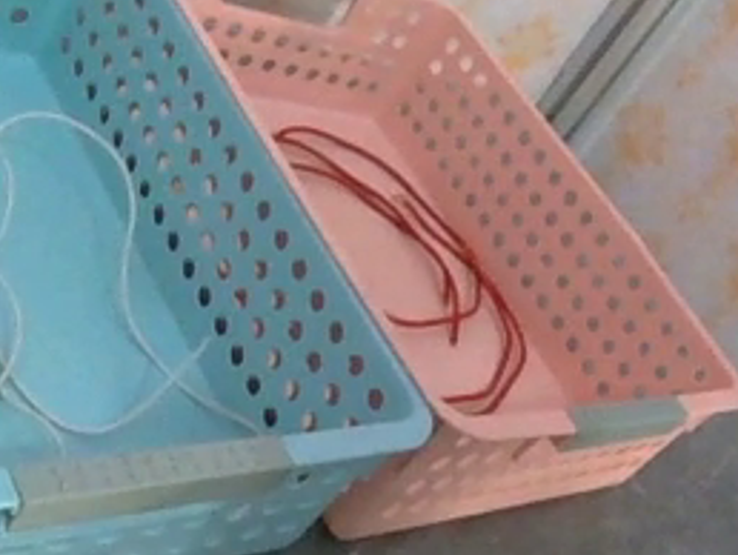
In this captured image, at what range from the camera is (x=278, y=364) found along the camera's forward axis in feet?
1.38

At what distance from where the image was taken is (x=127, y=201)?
487 millimetres

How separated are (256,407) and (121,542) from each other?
102 mm

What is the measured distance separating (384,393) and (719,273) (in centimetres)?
47.5

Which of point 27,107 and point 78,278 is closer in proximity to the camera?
point 78,278

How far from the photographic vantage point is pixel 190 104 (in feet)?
1.51

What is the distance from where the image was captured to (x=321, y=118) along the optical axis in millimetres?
645

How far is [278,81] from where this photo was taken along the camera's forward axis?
2.039ft

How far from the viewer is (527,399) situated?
0.55 meters

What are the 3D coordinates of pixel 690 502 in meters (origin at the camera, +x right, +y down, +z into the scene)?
(0.169, 0.118, 0.570)

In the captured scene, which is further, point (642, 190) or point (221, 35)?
point (642, 190)

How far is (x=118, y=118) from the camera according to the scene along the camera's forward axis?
49.3 cm

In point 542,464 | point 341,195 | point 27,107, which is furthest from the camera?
point 341,195

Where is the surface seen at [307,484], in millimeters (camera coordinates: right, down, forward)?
(-19, 67, 363)

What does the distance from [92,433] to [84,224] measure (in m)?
0.11

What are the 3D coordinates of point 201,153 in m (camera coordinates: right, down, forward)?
(-0.063, -0.047, 0.453)

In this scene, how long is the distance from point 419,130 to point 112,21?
0.678 ft

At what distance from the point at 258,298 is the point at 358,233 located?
15.9 cm

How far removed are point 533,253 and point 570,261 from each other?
0.02 meters

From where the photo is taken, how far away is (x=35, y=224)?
46.1 cm

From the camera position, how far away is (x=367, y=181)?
2.037 feet

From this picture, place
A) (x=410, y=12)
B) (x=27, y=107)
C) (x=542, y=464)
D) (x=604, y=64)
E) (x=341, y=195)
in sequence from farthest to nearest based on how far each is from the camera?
1. (x=604, y=64)
2. (x=410, y=12)
3. (x=341, y=195)
4. (x=27, y=107)
5. (x=542, y=464)

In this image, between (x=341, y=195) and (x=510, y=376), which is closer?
(x=510, y=376)
